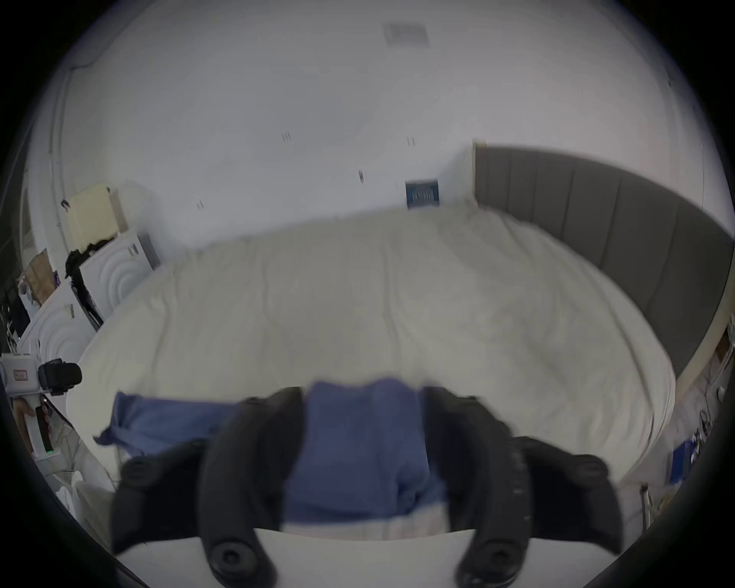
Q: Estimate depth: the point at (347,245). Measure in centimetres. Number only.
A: 67.7
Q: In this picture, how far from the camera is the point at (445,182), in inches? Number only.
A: 39.8
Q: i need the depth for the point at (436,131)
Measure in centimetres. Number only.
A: 85.7
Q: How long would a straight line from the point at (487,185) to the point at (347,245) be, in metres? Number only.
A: 0.694
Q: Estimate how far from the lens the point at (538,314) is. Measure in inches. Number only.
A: 12.7
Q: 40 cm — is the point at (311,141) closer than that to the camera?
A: No.
